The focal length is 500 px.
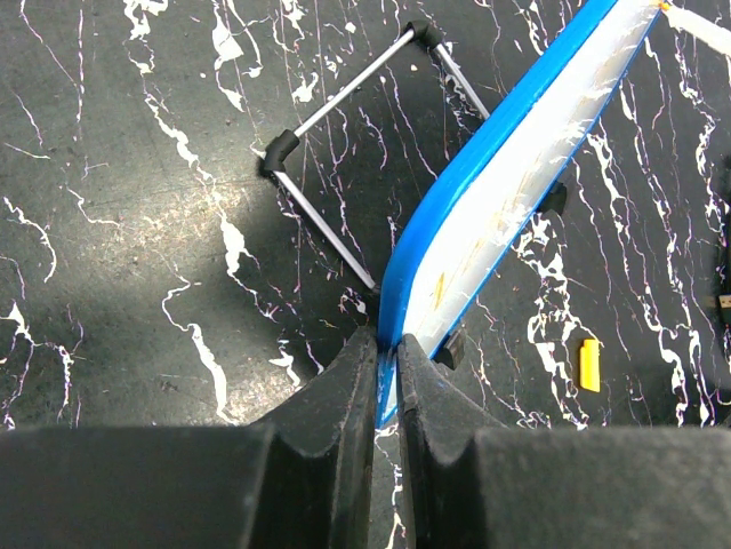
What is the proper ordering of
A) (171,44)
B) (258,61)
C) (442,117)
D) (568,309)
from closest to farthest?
(171,44)
(258,61)
(442,117)
(568,309)

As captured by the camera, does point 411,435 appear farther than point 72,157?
No

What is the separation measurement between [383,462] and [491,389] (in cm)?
9.7

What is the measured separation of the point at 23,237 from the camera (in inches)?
8.99

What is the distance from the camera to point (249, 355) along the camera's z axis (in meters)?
0.272

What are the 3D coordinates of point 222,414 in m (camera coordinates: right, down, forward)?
(-0.075, 0.074, 0.264)

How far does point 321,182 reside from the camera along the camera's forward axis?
0.294 m

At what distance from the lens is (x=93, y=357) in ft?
0.785

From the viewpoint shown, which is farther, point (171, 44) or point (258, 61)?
point (258, 61)

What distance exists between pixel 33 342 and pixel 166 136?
0.115 m

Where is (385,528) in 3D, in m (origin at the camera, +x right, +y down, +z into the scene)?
(0.013, 0.159, 0.306)

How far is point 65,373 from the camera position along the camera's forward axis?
0.768 feet

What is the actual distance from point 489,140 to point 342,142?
0.698 feet

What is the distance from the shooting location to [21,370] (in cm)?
22.6

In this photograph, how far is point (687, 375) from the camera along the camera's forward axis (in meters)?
0.462

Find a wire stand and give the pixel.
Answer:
(330, 235)

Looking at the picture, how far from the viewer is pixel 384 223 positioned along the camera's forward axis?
313 mm

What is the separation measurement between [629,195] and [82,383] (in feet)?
1.421
